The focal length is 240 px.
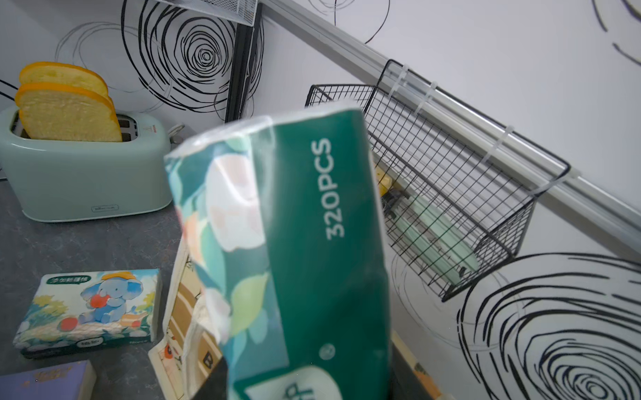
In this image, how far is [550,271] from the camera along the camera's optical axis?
332 millimetres

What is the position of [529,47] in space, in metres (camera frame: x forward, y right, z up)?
(0.294, 0.250, 0.171)

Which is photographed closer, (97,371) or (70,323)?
(70,323)

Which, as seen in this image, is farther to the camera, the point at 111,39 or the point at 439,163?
the point at 111,39

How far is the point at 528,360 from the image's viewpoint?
1.217 feet

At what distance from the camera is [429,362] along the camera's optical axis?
480mm

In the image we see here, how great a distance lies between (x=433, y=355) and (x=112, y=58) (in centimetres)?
87.5

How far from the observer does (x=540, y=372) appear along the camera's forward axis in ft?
1.195

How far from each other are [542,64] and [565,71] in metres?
0.023

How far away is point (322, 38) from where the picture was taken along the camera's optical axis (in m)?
0.435

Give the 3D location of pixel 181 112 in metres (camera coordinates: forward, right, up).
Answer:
(0.639, -0.391, 0.229)

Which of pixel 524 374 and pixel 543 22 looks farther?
pixel 524 374

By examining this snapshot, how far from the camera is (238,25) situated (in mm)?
597

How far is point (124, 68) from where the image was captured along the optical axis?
1.647 ft

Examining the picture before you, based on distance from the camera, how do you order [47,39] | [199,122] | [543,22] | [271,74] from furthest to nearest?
[199,122]
[271,74]
[47,39]
[543,22]

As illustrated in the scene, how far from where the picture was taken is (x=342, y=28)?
457 millimetres

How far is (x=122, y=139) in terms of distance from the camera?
40.4 centimetres

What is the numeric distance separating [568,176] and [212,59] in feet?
2.395

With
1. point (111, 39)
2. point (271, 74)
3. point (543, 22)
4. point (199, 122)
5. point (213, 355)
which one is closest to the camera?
point (213, 355)

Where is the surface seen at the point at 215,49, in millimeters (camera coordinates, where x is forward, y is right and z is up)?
(600, -276, 365)

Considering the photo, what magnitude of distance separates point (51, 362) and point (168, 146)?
34.2 centimetres

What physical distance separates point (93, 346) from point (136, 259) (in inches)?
5.75

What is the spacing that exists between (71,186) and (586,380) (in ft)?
2.674
